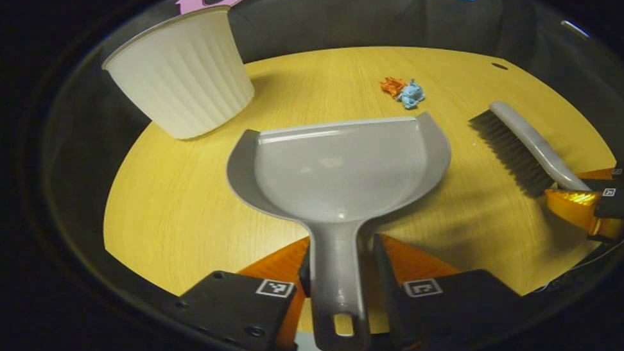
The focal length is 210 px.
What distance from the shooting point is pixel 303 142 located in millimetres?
215

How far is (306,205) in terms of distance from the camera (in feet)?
0.577

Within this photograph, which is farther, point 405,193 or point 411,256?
point 405,193

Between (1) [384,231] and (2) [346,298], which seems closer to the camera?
(2) [346,298]

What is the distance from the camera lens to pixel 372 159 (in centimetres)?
18.6

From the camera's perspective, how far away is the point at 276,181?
19.6 centimetres

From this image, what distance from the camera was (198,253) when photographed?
0.564 feet

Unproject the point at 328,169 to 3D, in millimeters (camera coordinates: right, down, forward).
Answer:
(15, -6, 192)

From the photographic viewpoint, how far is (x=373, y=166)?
7.17 inches

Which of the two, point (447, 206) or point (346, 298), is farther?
point (447, 206)

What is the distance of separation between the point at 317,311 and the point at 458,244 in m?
0.121

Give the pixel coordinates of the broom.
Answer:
[525,147]

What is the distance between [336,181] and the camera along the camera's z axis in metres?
0.183

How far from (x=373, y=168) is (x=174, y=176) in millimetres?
273

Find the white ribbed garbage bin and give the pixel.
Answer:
(178,77)

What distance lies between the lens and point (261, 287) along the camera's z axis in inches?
2.95

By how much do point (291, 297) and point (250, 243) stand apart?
110 millimetres

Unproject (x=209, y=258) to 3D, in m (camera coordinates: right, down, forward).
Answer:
(-0.105, 0.092, 0.167)

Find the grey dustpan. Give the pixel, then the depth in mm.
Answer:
[342, 167], 189 mm

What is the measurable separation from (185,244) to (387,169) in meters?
0.232

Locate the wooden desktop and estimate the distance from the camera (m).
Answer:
(194,202), 0.213 m
